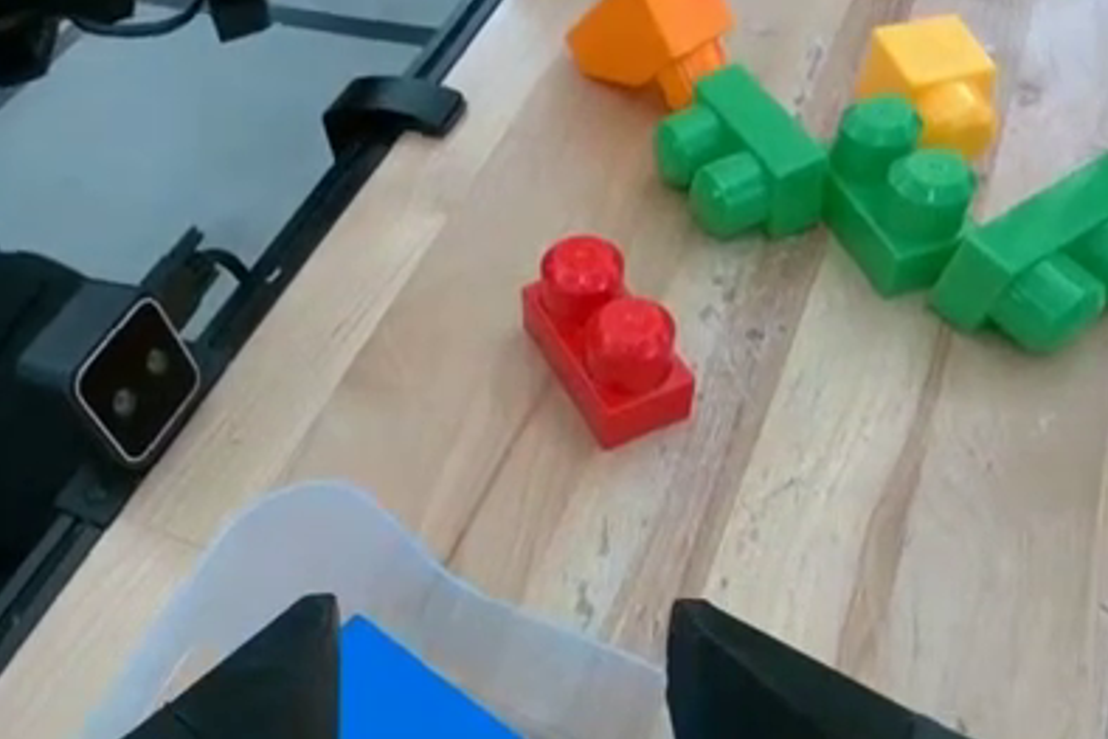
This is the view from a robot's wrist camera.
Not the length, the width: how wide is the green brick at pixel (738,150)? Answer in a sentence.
The width of the green brick at pixel (738,150) is 62 mm.
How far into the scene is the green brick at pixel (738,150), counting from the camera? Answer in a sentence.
Measured from the camera, the green brick at pixel (738,150) is 322 mm away.
